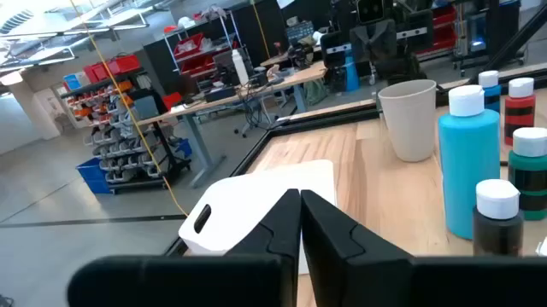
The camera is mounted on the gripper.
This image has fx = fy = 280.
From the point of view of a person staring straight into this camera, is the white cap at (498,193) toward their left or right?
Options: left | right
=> left
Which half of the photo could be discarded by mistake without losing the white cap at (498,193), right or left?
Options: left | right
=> left
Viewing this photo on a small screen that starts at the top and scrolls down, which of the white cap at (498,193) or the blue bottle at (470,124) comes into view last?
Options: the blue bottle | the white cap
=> the white cap
